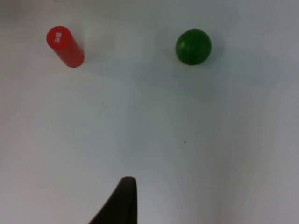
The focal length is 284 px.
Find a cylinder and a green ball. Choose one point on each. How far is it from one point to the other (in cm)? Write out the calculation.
Cylinder: pixel (65, 46), depth ~ 32.9 cm
Green ball: pixel (193, 46), depth ~ 34.6 cm
Gap in the image plane ~ 14.9 cm
Depth gap = 34.6 - 32.9 = 1.7 cm
Straight-line distance = sqrt(gap in the image plane**2 + depth gap**2) = sqrt(14.9**2 + 1.7**2) = 15.0 cm
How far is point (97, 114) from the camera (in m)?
0.37
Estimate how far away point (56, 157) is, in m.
0.36
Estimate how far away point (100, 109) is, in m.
0.37
